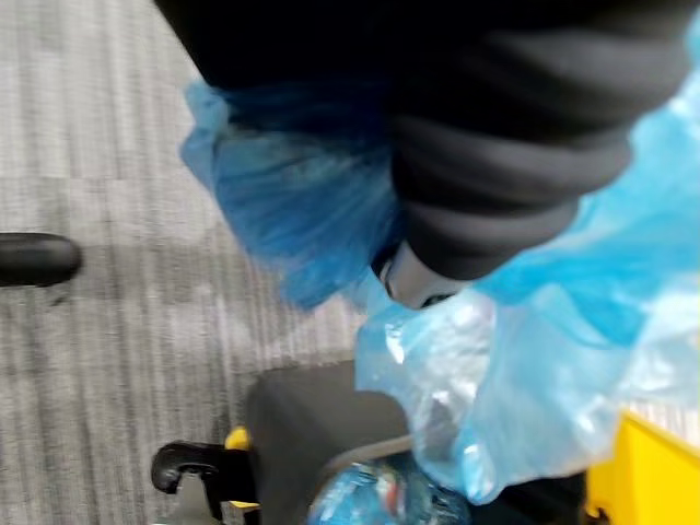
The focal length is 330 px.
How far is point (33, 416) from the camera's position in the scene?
433 mm

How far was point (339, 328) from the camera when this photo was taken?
61.0 cm

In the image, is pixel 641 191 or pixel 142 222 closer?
pixel 641 191

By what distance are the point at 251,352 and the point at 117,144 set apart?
1.210 feet

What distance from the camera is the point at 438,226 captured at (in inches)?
2.60

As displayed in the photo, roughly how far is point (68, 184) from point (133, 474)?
16.66 inches

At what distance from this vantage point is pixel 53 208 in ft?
1.469

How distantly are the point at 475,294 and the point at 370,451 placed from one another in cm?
12.6

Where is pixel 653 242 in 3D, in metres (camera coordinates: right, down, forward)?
(0.074, -0.007, 0.083)

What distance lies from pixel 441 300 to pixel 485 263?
2.5cm

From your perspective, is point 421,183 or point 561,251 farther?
point 561,251

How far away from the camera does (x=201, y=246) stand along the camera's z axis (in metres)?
0.521

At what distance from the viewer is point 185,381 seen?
1.654 feet

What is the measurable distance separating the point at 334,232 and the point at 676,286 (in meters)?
0.108

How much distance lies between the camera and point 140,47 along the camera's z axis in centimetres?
49.8

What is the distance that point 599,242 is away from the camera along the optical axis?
8.8 cm

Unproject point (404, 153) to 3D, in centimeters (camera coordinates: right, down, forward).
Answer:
(0.9, -2.3, 6.5)

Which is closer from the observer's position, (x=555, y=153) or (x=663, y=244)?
(x=555, y=153)

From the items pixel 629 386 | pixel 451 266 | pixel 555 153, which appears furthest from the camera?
pixel 629 386

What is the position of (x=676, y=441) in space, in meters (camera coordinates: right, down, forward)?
(0.242, 0.130, 0.247)

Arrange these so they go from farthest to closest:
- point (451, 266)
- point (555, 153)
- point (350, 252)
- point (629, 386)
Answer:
point (629, 386) > point (350, 252) > point (451, 266) > point (555, 153)

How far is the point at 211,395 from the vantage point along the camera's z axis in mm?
518

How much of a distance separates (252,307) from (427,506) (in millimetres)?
372
